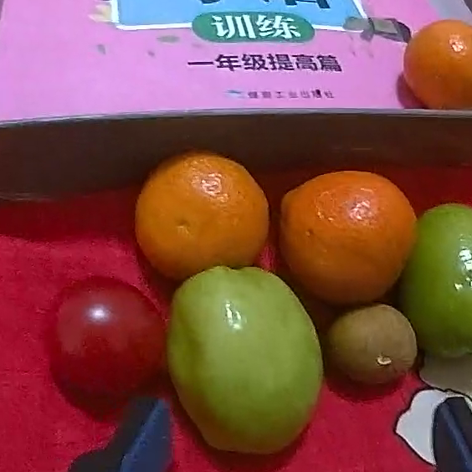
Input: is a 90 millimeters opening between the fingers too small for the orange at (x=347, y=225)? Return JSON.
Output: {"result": false}
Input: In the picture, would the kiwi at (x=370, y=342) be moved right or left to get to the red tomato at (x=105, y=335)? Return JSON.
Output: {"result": "left"}
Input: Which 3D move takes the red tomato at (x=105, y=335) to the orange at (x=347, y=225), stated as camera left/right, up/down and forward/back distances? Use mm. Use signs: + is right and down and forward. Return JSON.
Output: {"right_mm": 61, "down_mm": -29, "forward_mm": 25}
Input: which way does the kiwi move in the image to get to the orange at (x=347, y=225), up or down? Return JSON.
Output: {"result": "up"}
